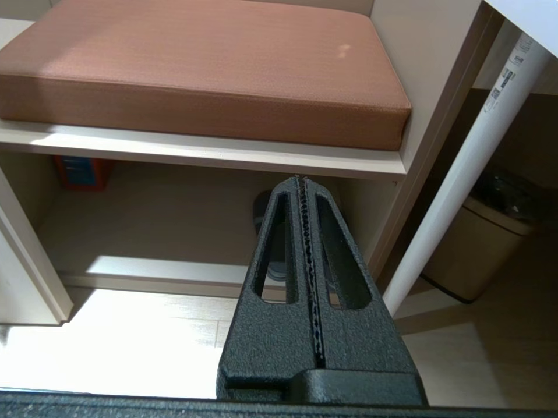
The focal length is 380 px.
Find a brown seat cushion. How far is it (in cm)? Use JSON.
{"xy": [242, 68], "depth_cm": 61.6}
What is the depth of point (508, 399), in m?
0.771
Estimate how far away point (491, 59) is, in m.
0.469
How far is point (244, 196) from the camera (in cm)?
103.1
